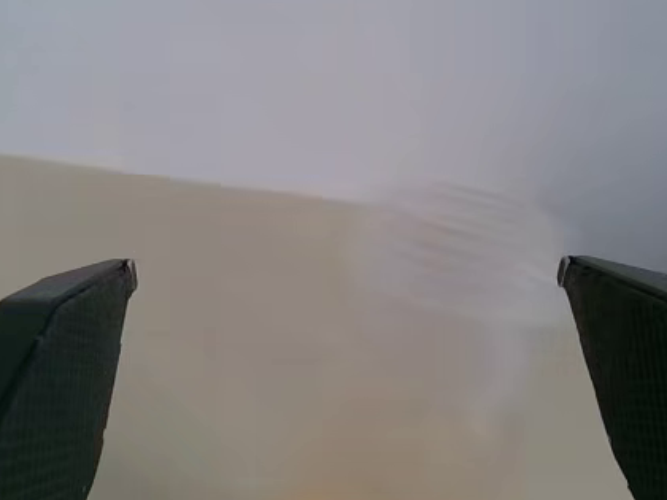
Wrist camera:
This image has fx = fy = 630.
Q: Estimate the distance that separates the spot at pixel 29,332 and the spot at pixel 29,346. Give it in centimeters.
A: 0.3
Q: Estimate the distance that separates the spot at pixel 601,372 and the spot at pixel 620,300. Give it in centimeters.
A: 1.4
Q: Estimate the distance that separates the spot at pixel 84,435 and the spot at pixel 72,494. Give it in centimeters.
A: 0.7
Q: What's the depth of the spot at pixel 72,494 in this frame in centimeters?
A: 7.3
